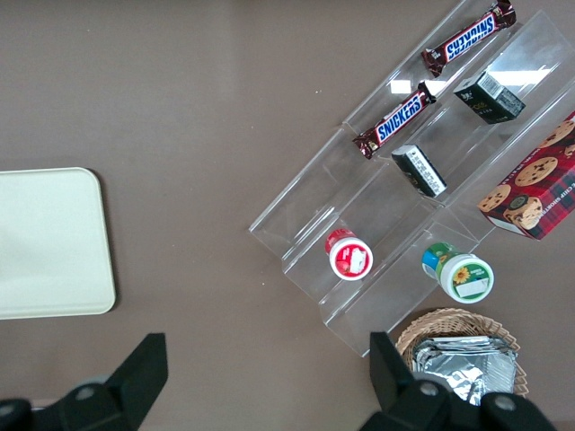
Is the spot at (307, 354) nearer to the point the photo was taken from than the spot at (489, 275)? Answer yes or no.
Answer: no
Is the spot at (478, 83) nearer to the point the photo was taken from than the spot at (196, 137)? Answer yes or no.
Answer: yes
What's the camera depth reading for the spot at (263, 243), in inches? Reply in plain English.
Answer: That's 24.3 inches.
distance camera the spot at (303, 16)
[inches] Reply in plain English.
Answer: Estimated at 22.0 inches.
What is the depth value of the spot at (255, 276), in inches? Reply in plain English.
Answer: Depth: 24.7 inches.
Now find how far the spot at (478, 83) is from the spot at (263, 243). [inches] Reply in plain English.
Answer: It's about 15.4 inches.
